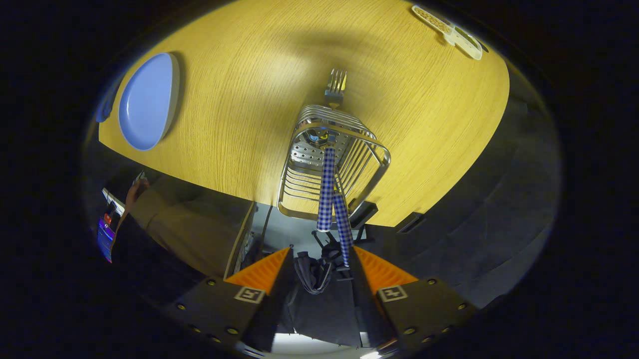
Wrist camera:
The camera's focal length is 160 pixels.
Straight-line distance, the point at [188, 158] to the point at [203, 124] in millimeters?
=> around 90 mm
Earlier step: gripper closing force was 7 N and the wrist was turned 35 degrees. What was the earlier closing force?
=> The earlier closing force was 7 N.
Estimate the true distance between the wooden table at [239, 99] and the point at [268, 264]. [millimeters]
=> around 226 mm
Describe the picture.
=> A wide-angle view over a gripper's orange-marked jaws shows a wooden table with a metal wire basket holding utensils with blue checkered handles, a blue plate or dish, and a pale object near the far edge.
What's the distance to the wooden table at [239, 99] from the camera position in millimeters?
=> around 173 mm
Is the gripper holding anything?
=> The gripper doesn't appear to be holding anything; its jaws are open.
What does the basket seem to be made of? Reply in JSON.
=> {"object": "basket", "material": "metal"}
